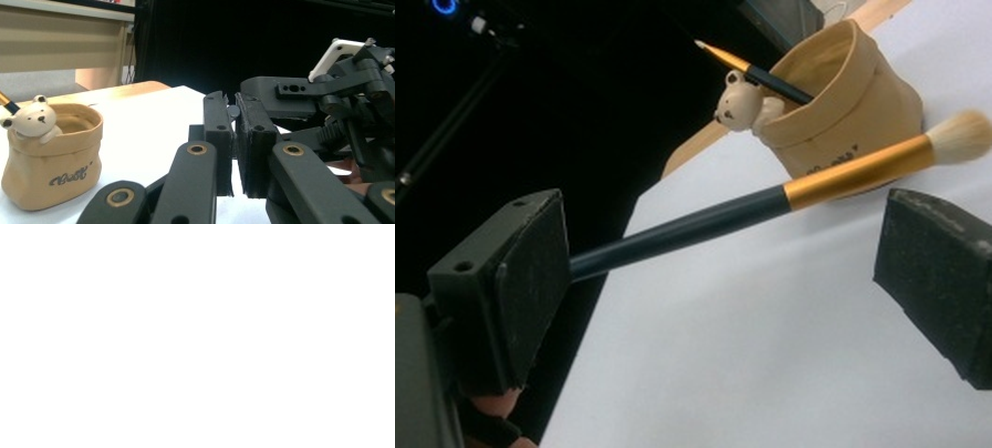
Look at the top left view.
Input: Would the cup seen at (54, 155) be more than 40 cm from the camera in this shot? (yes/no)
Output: no
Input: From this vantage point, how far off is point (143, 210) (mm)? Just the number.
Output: 57
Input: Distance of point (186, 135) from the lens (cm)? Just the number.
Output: 41.0
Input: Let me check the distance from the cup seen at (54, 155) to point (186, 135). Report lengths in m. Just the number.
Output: 0.226
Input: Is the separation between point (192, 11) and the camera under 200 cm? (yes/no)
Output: yes
